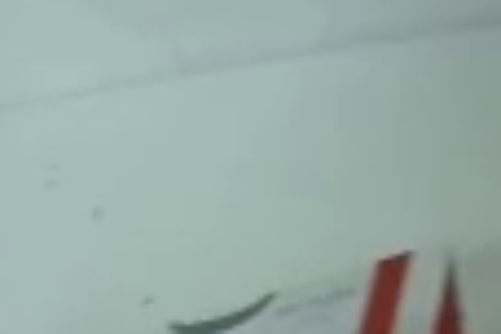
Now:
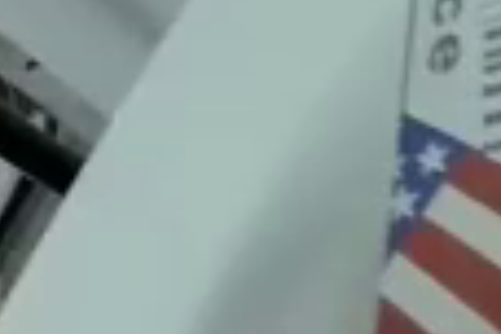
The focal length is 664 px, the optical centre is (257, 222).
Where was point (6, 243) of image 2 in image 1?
out of view
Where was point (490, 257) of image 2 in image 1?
out of view
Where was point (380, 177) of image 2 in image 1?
out of view
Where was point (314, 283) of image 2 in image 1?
out of view
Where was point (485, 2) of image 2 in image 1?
out of view
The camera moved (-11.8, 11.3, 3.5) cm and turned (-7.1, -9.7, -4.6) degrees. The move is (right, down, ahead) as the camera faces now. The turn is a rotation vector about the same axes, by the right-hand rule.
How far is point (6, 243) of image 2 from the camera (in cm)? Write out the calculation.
Match in image 1: out of view, so can't triangulate
Estimated depth ~ 229.8 cm
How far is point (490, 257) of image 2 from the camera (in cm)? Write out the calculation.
Match in image 1: out of view, so can't triangulate
Estimated depth ~ 11.7 cm
